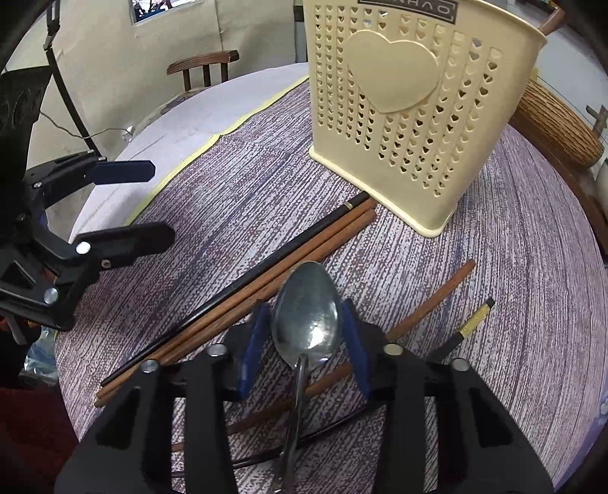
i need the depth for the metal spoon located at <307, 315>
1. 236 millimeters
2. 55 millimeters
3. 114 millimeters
3
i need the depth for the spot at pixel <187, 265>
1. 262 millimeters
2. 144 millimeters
2
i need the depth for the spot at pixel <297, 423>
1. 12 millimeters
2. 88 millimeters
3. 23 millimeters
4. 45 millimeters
2
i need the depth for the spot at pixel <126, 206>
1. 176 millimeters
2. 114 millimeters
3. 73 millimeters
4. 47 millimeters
1
